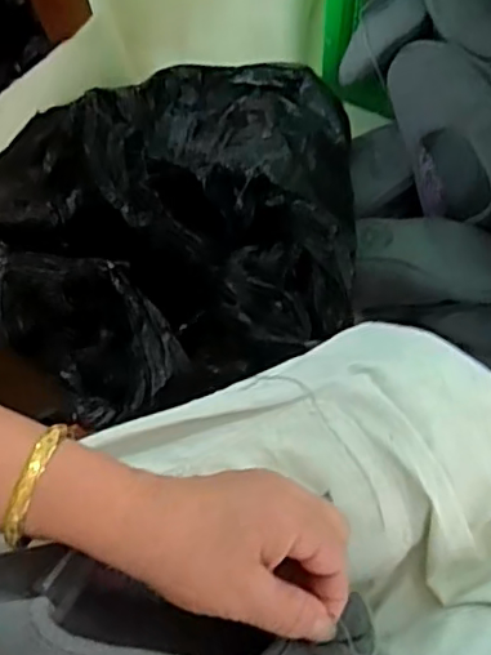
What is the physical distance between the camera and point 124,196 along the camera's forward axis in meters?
0.727

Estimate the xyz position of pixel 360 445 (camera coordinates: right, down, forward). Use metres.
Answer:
(0.065, 0.067, 0.405)

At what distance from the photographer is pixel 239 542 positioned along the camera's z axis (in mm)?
318

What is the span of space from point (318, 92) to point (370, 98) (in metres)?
0.232

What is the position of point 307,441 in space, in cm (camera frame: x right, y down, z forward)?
(3.5, 6.5, 40.6)

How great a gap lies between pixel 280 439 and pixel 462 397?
110 mm

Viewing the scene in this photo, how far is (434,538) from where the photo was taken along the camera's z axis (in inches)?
16.46

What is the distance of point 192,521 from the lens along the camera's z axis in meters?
0.320

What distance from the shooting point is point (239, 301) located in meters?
0.711

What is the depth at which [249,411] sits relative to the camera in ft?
1.382

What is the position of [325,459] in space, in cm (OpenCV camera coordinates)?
(4.5, 7.5, 40.2)

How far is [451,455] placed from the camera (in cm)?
42.3

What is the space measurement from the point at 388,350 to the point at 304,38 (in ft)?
2.683

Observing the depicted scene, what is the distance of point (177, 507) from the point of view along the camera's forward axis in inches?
12.75

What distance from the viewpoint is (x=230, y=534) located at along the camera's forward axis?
31.8 centimetres

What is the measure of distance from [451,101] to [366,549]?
54.1 cm
